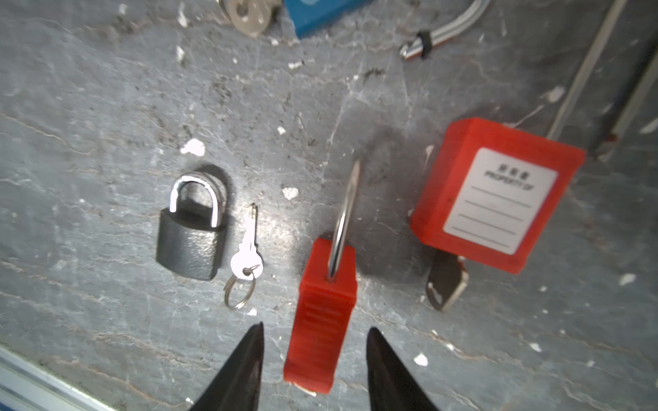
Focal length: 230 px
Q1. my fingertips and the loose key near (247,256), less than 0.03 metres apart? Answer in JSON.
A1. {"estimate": false}

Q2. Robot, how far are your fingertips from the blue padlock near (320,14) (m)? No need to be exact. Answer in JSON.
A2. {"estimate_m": 0.11}

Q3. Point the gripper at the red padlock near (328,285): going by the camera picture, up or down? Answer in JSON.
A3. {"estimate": "up"}

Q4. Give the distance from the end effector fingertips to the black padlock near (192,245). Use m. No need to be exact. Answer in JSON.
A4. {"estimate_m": 0.07}

